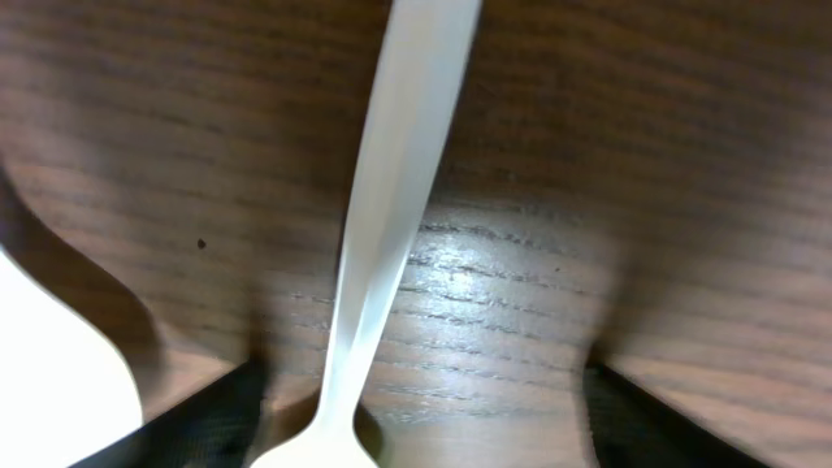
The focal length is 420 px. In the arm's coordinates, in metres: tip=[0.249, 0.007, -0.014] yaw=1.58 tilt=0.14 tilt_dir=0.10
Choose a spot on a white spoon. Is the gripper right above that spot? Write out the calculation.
White spoon: at (70, 407)
Where the gripper would land: (415, 381)
Offset right in the picture ~ -0.078 m
Offset up in the picture ~ -0.004 m
Picture right, in the arm's axes = (cos(yaw), sin(yaw)) = (cos(1.58), sin(1.58)) = (-0.009, 1.000)
Picture up, in the arm's axes = (-sin(yaw), cos(yaw)) = (-1.000, -0.009)
Move = offset right * picture right + offset up * picture up = -0.078 * (-0.009, 1.000) + (-0.004) * (-1.000, -0.009) = (0.005, -0.078) m
Goal = tip + move = (0.249, 0.007) + (0.005, -0.078) = (0.254, -0.071) m
Distance to move = sqrt(0.005**2 + (-0.078)**2) = 0.078 m
Lined up (within 0.02 m)? 0.078 >= 0.02, so no
